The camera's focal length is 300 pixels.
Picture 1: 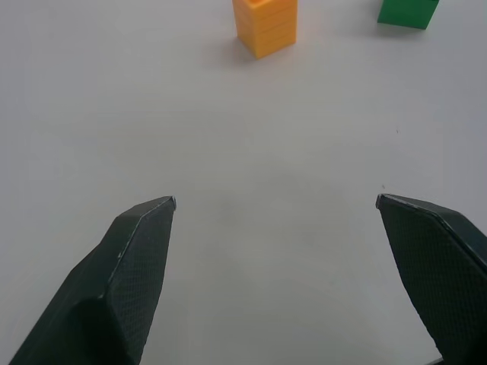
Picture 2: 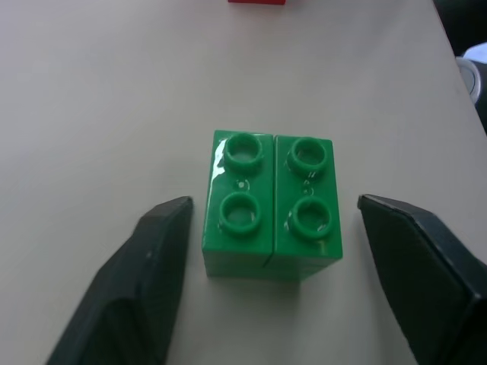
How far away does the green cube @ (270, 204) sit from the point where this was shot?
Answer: Around 3.1 inches.
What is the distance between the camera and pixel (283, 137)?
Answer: Around 3.5 inches.
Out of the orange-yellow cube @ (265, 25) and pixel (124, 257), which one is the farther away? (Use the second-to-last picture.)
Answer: The orange-yellow cube @ (265, 25).
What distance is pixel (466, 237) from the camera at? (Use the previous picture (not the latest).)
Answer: Around 2.5 inches.
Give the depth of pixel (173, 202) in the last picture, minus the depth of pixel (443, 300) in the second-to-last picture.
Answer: 1.0 inches.
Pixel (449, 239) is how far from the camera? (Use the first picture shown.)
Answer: Around 2.6 inches.
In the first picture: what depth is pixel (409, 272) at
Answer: Around 3.2 inches.
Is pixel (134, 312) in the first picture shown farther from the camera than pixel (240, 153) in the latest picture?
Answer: No.
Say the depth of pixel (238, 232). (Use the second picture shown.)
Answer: Around 2.8 inches.
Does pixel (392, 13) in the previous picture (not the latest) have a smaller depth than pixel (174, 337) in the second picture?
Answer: No.
